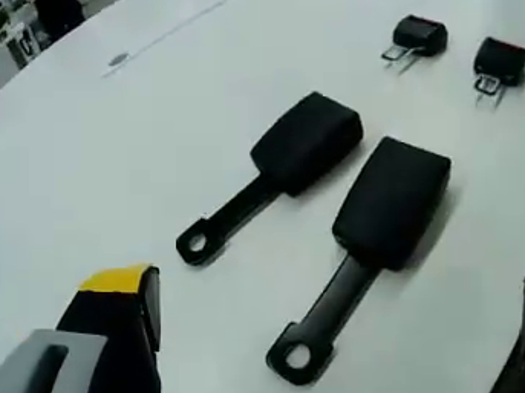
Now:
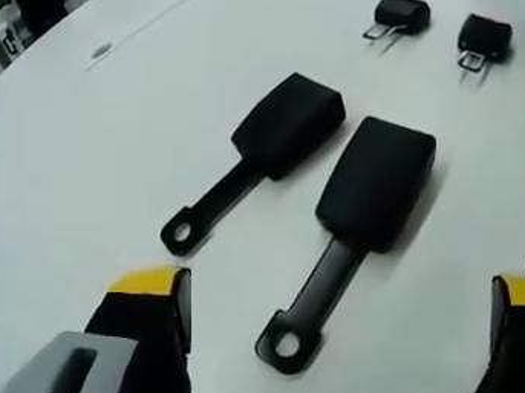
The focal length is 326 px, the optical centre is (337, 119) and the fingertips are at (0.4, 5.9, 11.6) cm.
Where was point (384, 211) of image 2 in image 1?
[399, 230]
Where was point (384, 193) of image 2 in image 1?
[399, 212]
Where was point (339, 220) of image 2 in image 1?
[354, 238]
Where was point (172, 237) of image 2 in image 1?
[187, 247]
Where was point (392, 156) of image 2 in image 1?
[408, 177]
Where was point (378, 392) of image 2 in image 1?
out of view
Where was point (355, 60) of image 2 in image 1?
[373, 80]
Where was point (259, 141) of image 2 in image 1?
[277, 157]
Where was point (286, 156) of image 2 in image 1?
[304, 173]
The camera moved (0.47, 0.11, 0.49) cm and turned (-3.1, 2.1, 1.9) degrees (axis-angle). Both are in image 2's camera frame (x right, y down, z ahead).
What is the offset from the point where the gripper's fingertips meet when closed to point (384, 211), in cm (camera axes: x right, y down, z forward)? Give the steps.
In image 1: (399, 230)
Lens distortion: small
With the camera's turn undone = (399, 230) rotated by (3.1, -2.1, -1.9) degrees = (389, 208)
Disparity in x = 389 − 384 = 5 px, too small to triangulate
Depth by eye ≈ 17.1 cm
Right of the camera ≈ 2.6 cm
Down from the camera ≈ 5.0 cm
From the fingertips = (right, down, depth) − fingertips = (2.6, 5.0, 17.1) − (0.4, 5.9, 11.6) = (2.2, -0.9, 5.5) cm
Between the fingers? no
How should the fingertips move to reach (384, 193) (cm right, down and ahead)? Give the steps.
In image 1: (399, 212)
Lens distortion: small
With the camera's turn undone = (399, 212) rotated by (3.1, -2.1, -1.9) degrees = (389, 191)
Disparity in x = 389 − 384 = 5 px, too small to triangulate
Depth by eye ≈ 17.5 cm
Right of the camera = (x − centre x) × depth / focal length = (384 − 337) × 17.5 / 326 = 2.5 cm
Down from the camera = (y − centre y) × depth / focal length = (193 − 119) × 17.5 / 326 = 4.0 cm
From the fingertips = (right, down, depth) − fingertips = (2.5, 4.0, 17.5) − (0.4, 5.9, 11.6) = (2.1, -1.9, 5.9) cm
Between the fingers? no
